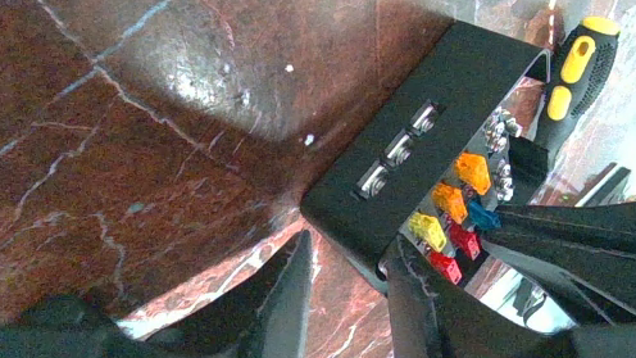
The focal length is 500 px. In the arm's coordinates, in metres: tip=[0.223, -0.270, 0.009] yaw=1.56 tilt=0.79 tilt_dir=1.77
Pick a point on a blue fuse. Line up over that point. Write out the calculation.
Blue fuse: at (486, 220)
Spot straight below the gripper: (329, 236)
Gap right in the picture ≈ 0.061 m
Gap up in the picture ≈ -0.025 m, ignoring height (the point only appears above the landing spot because of the viewpoint)
Picture right, in the arm's axes = (cos(yaw), sin(yaw)) = (cos(1.56), sin(1.56)) = (0.011, 1.000)
Picture up, in the arm's axes = (-sin(yaw), cos(yaw)) = (-1.000, 0.011)
Move = gap right · picture right + gap up · picture up = 0.061 · (0.011, 1.000) + (-0.025) · (-1.000, 0.011) = (0.026, 0.061) m
Goal = tip + move = (0.223, -0.270) + (0.026, 0.061) = (0.249, -0.209) m
Length of the move = √(0.026² + 0.061²) = 0.066 m
Lined up before moving (within 0.02 m)? 0.066 ≥ 0.02, so no
